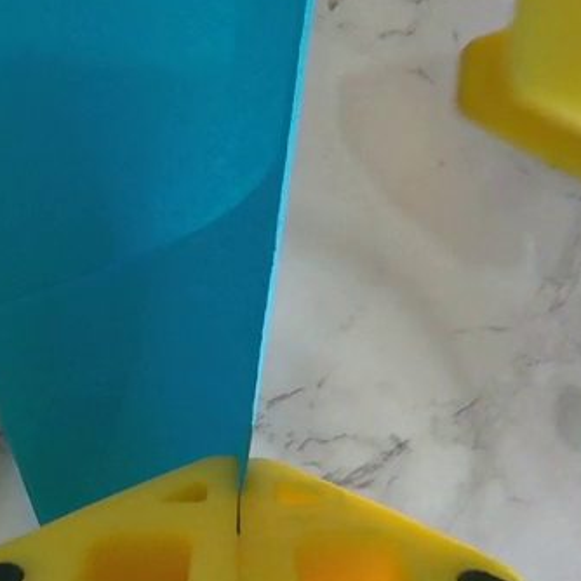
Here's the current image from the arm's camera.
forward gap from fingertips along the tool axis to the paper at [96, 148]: 39 millimeters.
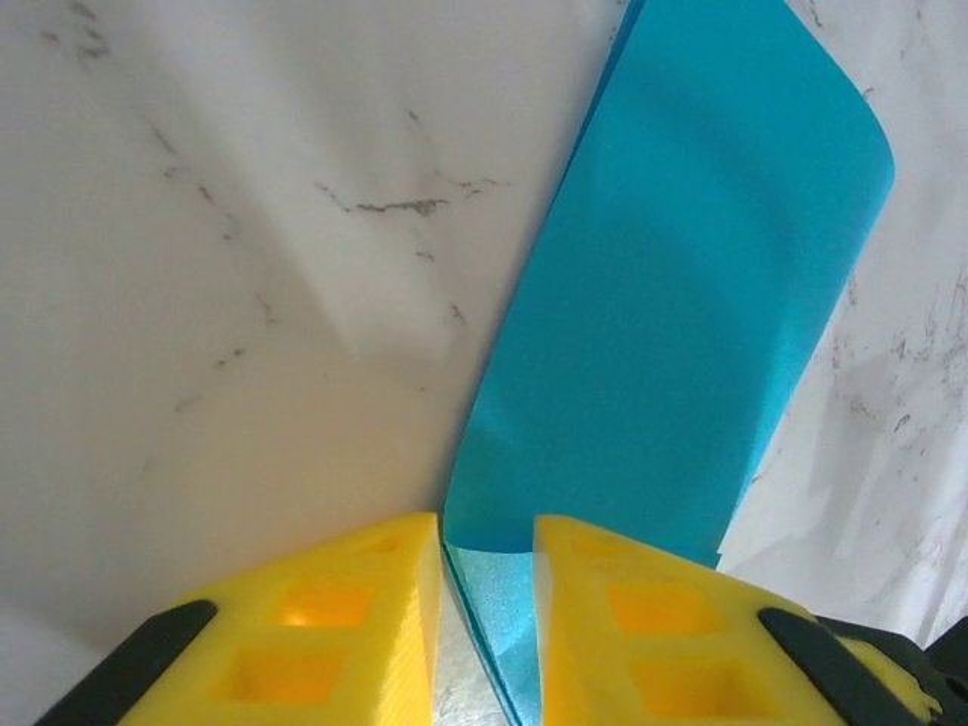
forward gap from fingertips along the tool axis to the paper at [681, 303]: 39 millimeters.
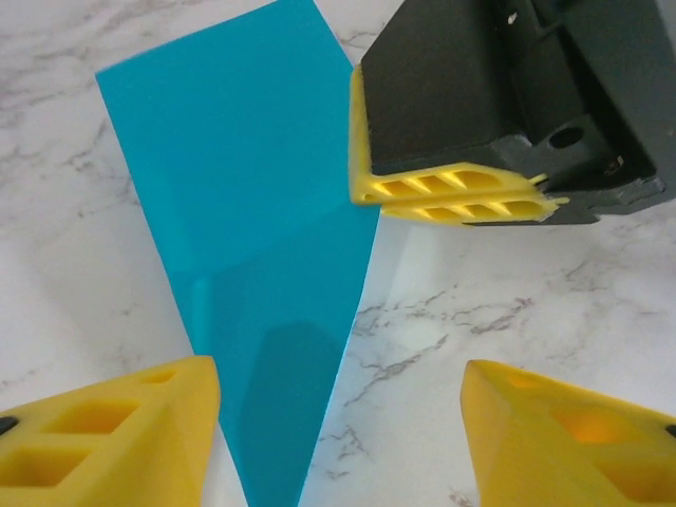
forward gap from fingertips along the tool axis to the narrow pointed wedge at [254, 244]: 60 millimeters.
